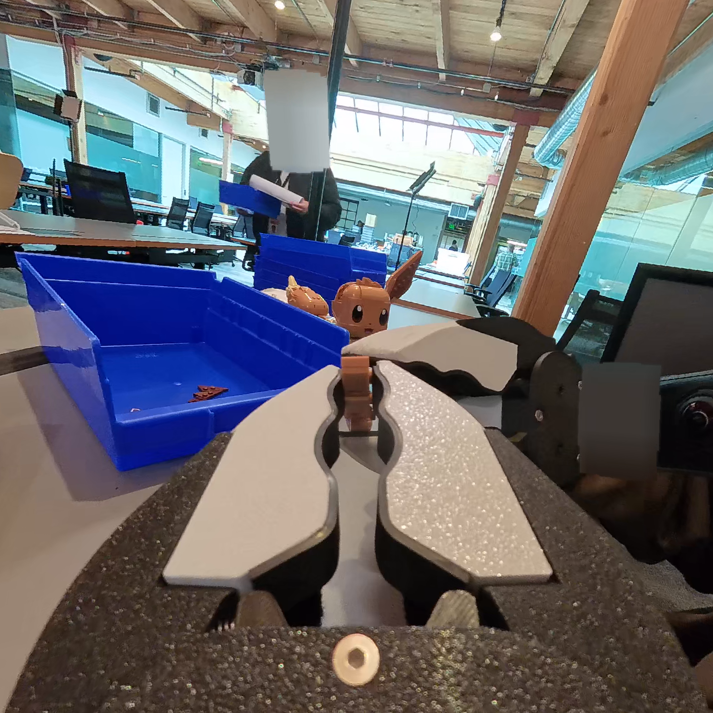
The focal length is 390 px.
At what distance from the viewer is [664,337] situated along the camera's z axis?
786 mm

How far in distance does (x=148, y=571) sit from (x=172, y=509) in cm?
1.3

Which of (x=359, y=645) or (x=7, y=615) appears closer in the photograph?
(x=359, y=645)

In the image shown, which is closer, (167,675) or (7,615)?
(167,675)

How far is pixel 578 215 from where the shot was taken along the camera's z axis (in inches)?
62.16

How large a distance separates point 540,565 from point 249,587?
1.91 inches

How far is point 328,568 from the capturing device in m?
0.071

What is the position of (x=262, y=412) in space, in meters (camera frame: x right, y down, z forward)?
(-0.025, 0.016, 0.101)

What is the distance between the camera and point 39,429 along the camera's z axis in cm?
30.0

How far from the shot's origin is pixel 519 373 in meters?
0.198

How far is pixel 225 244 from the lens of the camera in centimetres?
300.8

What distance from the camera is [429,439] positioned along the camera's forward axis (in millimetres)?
91

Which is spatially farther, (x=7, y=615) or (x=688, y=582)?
(x=688, y=582)

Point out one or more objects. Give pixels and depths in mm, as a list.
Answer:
- blue bin (109,414): 237 mm

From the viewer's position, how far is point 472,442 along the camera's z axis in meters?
0.089

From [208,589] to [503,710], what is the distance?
45 millimetres

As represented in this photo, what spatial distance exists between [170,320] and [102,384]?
12.29 inches

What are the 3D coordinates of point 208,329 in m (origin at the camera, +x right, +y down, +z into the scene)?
(-0.211, -0.032, 0.557)
